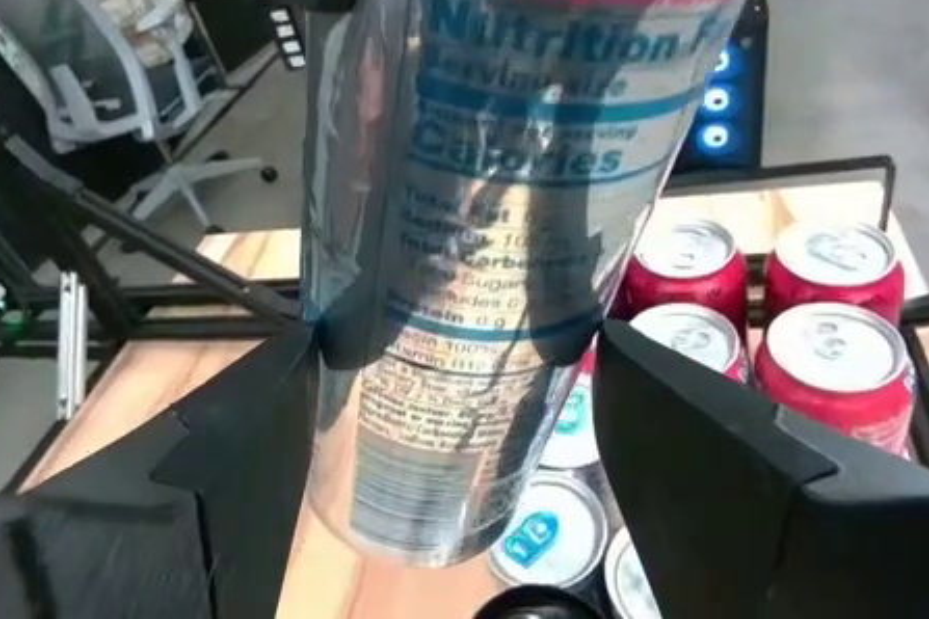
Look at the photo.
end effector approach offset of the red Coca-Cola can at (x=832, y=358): 0.18 meters.
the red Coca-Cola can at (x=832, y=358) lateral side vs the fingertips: Right.
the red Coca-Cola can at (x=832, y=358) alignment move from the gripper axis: Right 0.19 meters / down 0.10 meters.
